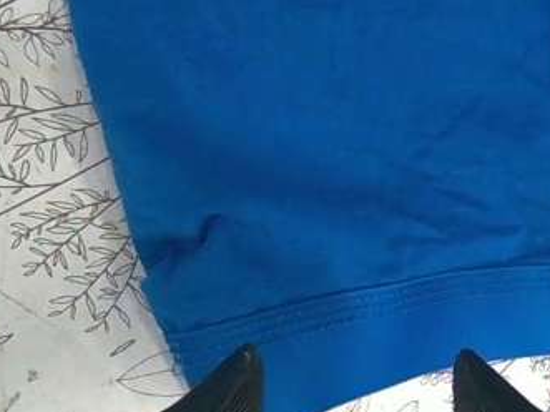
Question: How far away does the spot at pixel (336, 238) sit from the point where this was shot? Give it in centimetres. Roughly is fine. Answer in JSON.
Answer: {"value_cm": 20}

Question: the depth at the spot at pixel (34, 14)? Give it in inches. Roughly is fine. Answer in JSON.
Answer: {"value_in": 8}

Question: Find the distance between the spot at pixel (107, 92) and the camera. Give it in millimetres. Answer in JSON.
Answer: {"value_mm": 186}

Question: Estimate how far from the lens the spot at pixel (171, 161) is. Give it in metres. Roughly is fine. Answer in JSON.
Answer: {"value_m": 0.19}

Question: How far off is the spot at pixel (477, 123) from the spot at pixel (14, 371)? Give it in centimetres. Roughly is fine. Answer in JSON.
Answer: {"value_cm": 15}

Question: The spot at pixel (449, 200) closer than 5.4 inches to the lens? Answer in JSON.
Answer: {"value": false}

